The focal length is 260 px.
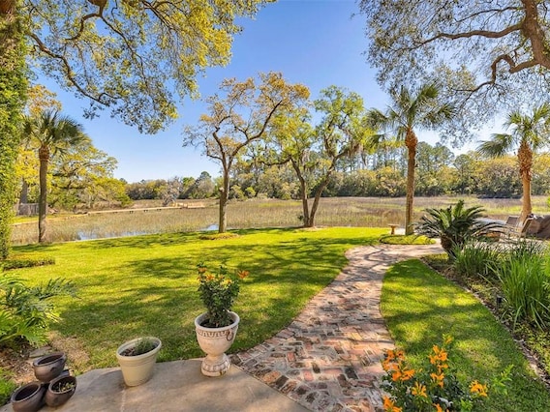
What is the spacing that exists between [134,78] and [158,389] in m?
9.01

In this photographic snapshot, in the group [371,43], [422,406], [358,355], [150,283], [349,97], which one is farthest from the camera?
[349,97]

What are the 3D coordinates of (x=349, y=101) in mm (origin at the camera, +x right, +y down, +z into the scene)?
(3940, -5538, 13334)

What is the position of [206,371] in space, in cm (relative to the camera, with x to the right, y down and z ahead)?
(-68, 167, 261)

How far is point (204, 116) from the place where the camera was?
39.8 ft

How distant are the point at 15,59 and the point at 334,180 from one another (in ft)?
132

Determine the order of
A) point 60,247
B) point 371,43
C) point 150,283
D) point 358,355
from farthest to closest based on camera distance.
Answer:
point 60,247, point 371,43, point 150,283, point 358,355

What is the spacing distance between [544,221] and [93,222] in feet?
87.1

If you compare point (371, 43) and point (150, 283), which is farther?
point (371, 43)

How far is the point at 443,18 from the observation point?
20.3 feet

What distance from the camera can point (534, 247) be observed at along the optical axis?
195 inches

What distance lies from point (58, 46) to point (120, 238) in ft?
26.7

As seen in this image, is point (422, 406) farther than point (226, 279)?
No

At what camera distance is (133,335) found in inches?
136

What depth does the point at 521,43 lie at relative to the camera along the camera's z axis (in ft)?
20.7

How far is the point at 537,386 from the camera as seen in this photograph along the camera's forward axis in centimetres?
236

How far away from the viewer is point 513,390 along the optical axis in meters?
2.31

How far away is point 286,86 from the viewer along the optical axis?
459 inches

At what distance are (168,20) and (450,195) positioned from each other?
44027 millimetres

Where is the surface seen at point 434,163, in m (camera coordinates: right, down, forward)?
(33.82, -8.92, 52.79)

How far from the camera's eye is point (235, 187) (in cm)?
3663

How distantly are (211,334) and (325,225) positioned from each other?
609 inches
